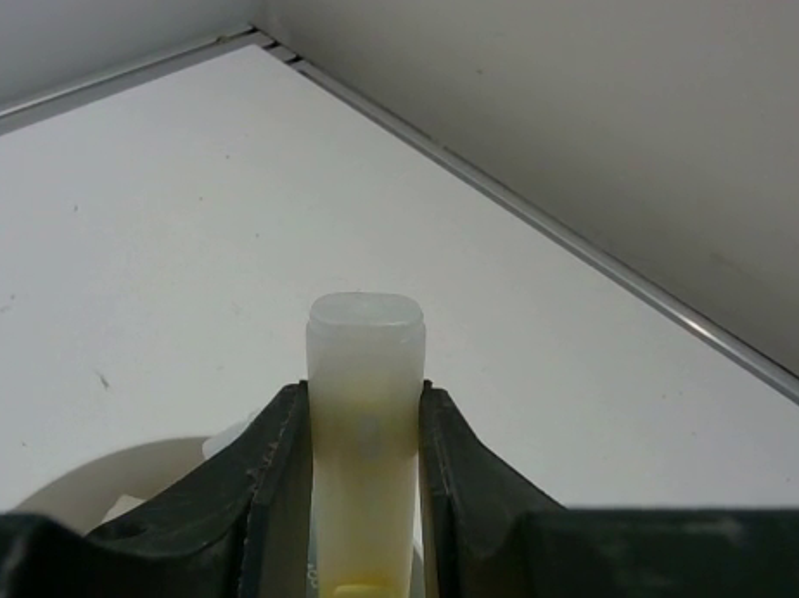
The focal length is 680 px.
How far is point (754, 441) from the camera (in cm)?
36.3
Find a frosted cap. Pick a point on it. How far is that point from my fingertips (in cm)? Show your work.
Where the fingertips would meet: at (368, 406), depth ~ 14.9 cm
Frosted cap: at (341, 313), depth ~ 14.2 cm
Forward = object depth - fingertip depth = 14.2 - 14.9 = -0.7 cm
Right of the fingertips ~ -0.5 cm
Down from the fingertips ~ -2.0 cm
Straight-line distance = sqrt(forward**2 + right**2 + down**2) = sqrt((-0.7)**2 + (-0.5)**2 + (-2.0)**2) = 2.2 cm
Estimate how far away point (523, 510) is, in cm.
8.2
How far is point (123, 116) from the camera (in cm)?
47.2
